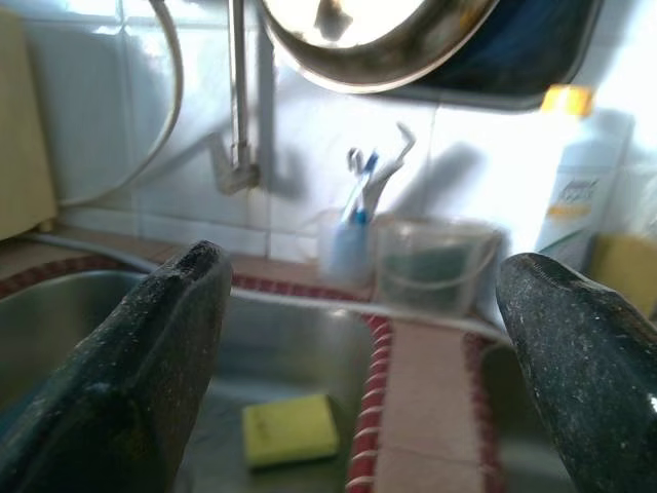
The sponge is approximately 6.6 cm in width.
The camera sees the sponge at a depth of 44.3 cm.
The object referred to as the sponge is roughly 9.7 cm long.
